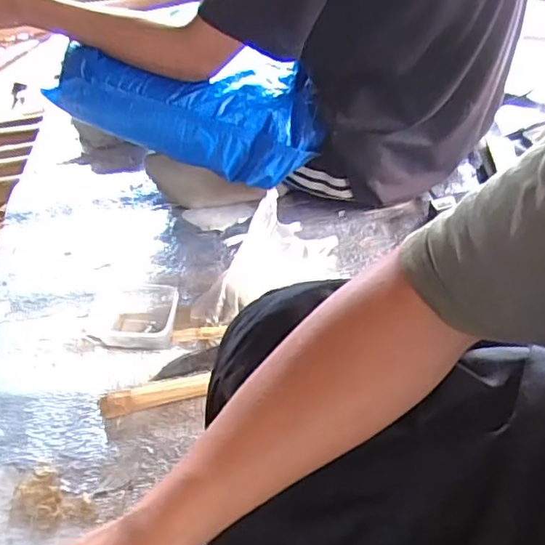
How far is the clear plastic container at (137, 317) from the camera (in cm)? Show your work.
Edges: (87, 318), (175, 318)
Physical span ~ 11.5 cm
Apparent span = 175 - 87 = 88 px
Focal length ~ 580 px
Depth = focal length * physical span / apparent span = 580 * 11.5 / 88 = 75.8 cm
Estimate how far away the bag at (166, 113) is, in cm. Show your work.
Edges: (49, 100), (321, 129)
Physical span ~ 39.1 cm
Apparent span = sqrt((321 - 49)**2 + (129 - 100)**2) = 274 px
Depth = focal length * physical span / apparent span = 580 * 39.1 / 274 = 82.8 cm
